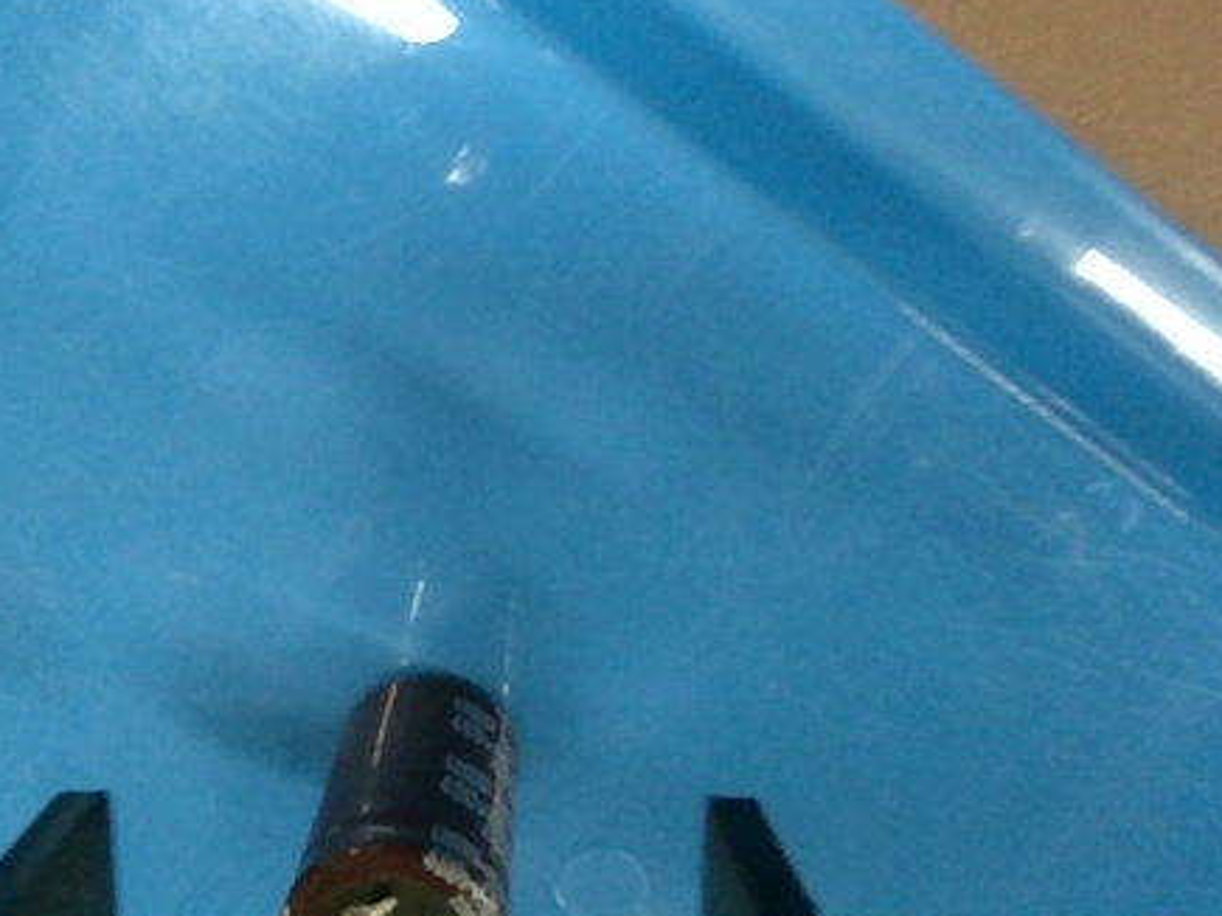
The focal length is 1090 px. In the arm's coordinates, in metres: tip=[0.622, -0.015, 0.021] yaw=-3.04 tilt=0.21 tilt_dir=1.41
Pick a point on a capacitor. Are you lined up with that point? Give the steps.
Capacitor: pixel (414, 835)
Where the gripper would land: (406, 865)
Error right in the image ~ 0.003 m
Error up in the image ~ 0.018 m
Image right, in the arm's axes = (cos(yaw), sin(yaw)) = (cos(-3.04), sin(-3.04)) = (-0.995, -0.101)
Image up, in the arm's axes = (-sin(yaw), cos(yaw)) = (0.101, -0.995)
Move = error right * image right + error up * image up = 0.003 * (-0.995, -0.101) + 0.018 * (0.101, -0.995) = (-0.001, -0.018) m
Target = tip + move = (0.622, -0.015) + (-0.001, -0.018) = (0.621, -0.033) m
Length of the move = sqrt((-0.001)**2 + (-0.018)**2) = 0.018 m
Lined up (within 0.02 m)? 0.018 < 0.02, so yes
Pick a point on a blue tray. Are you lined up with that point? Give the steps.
Blue tray: pixel (414, 189)
Where the gripper would land: (406, 865)
Error right in the image ~ 0.002 m
Error up in the image ~ 0.098 m
Image right, in the arm's axes = (cos(yaw), sin(yaw)) = (cos(-3.04), sin(-3.04)) = (-0.995, -0.101)
Image up, in the arm's axes = (-sin(yaw), cos(yaw)) = (0.101, -0.995)
Move = error right * image right + error up * image up = 0.002 * (-0.995, -0.101) + 0.098 * (0.101, -0.995) = (0.008, -0.098) m
Target = tip + move = (0.622, -0.015) + (0.008, -0.098) = (0.630, -0.113) m
Length of the move = sqrt(0.008**2 + (-0.098)**2) = 0.098 m
Lined up (within 0.02 m)? 0.098 >= 0.02, so no
